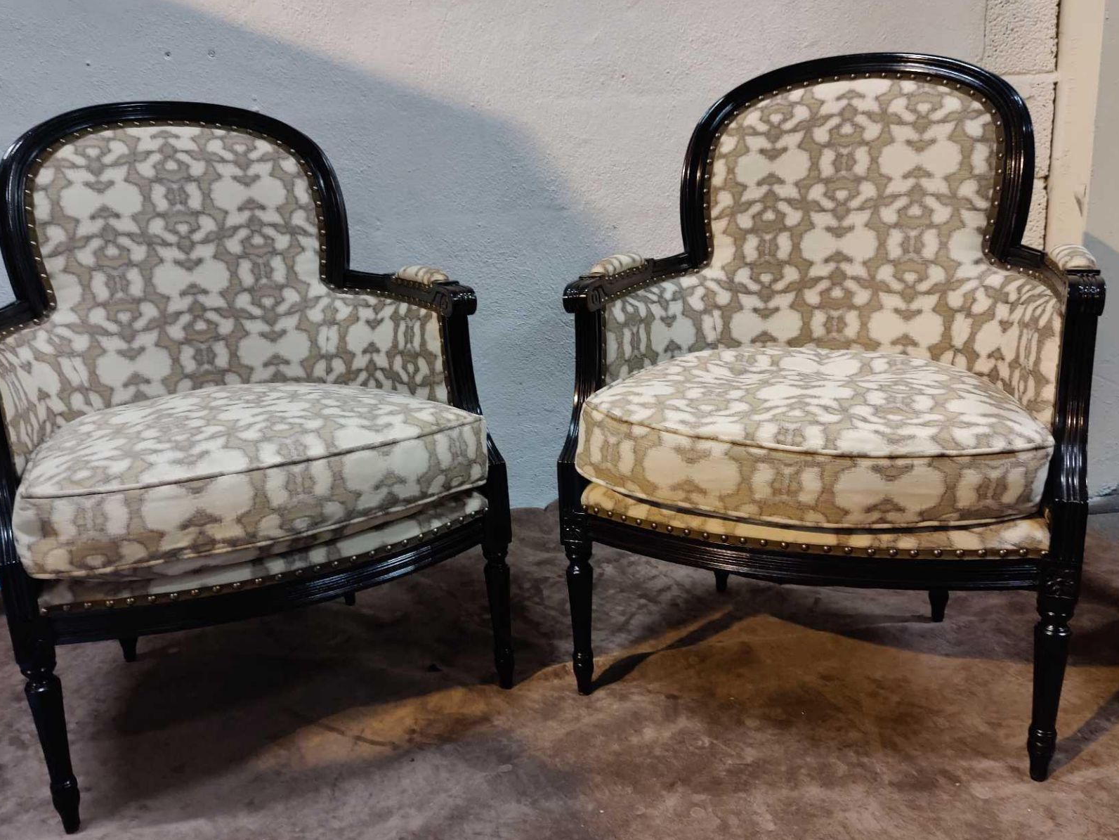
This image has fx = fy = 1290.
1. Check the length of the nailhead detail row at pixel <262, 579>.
Approx. 0.52 m.
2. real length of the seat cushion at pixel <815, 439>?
Approx. 0.53 m.
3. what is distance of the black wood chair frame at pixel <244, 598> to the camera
Approx. 1.47 m.
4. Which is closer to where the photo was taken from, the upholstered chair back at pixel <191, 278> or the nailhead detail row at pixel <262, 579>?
The nailhead detail row.
